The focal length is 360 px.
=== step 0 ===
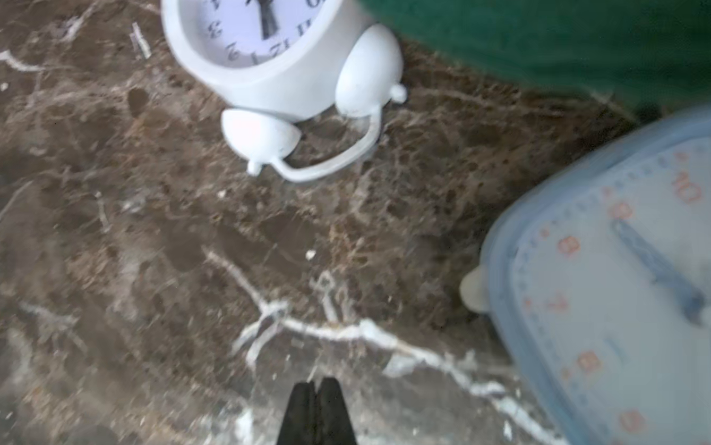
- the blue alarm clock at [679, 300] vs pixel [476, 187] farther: pixel [476, 187]
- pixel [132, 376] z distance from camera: 7 inches
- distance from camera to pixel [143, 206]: 7 inches
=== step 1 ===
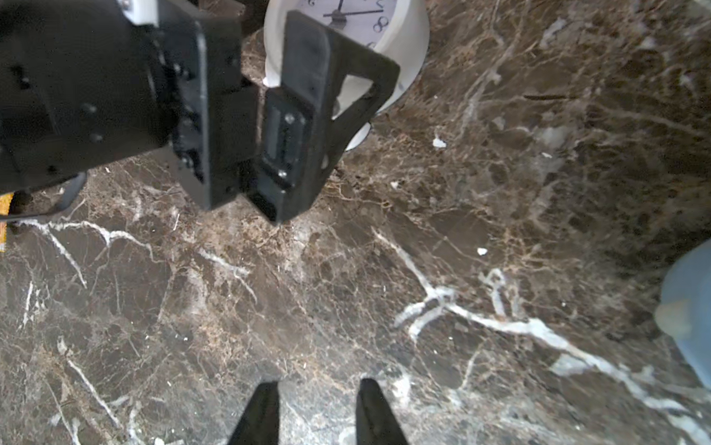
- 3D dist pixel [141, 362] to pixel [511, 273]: 10 inches
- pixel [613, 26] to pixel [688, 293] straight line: 4 inches
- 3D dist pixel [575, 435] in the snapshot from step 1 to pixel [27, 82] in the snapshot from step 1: 9 inches
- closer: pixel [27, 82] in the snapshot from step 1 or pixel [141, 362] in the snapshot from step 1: pixel [27, 82] in the snapshot from step 1
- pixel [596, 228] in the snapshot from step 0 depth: 4 inches
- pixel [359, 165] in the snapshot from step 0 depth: 6 inches
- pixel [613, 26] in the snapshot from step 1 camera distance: 7 inches
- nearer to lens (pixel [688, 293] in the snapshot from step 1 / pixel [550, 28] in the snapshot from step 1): pixel [688, 293] in the snapshot from step 1
